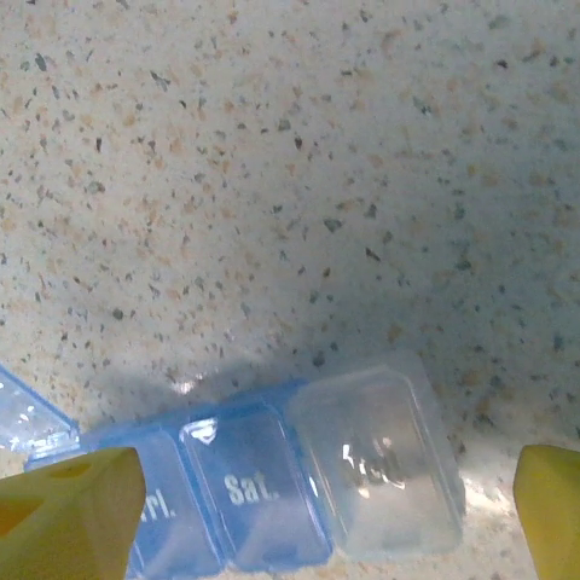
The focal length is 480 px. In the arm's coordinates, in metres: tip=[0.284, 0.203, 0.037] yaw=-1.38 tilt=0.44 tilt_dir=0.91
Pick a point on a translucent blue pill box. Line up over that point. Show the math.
Translucent blue pill box: at (274, 477)
Going straight down, the gripper lands at: (348, 437)
Gap right in the picture ≈ -0.017 m
Gap up in the picture ≈ -0.010 m
Picture right, in the arm's axes = (cos(yaw), sin(yaw)) = (cos(-1.38), sin(-1.38)) = (0.190, -0.982)
Picture up, in the arm's axes = (-sin(yaw), cos(yaw)) = (0.982, 0.190)
Move = gap right × picture right + gap up × picture up = -0.017 × (0.190, -0.982) + (-0.010) × (0.982, 0.190) = (-0.013, 0.015) m
New position = tip + move = (0.284, 0.203) + (-0.013, 0.015) = (0.271, 0.218) m
Distance to move = √((-0.013)² + 0.015²) = 0.01985 m
Already lined up (within 0.02 m)? 0.01985 < 0.02, so yes
